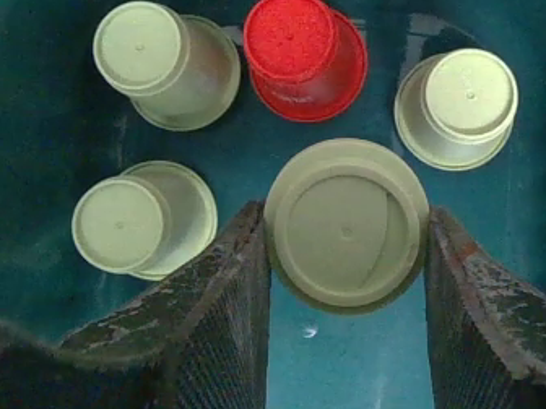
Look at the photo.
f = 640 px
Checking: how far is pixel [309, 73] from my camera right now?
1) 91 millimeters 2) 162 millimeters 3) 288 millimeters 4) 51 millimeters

2

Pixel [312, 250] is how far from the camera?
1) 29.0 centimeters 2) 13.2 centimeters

2

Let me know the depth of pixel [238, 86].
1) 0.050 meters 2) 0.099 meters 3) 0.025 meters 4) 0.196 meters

4

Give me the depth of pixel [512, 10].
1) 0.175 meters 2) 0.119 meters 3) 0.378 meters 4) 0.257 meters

1

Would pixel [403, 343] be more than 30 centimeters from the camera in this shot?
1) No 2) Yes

1

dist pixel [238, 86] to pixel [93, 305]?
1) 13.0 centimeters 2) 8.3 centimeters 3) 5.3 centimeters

2

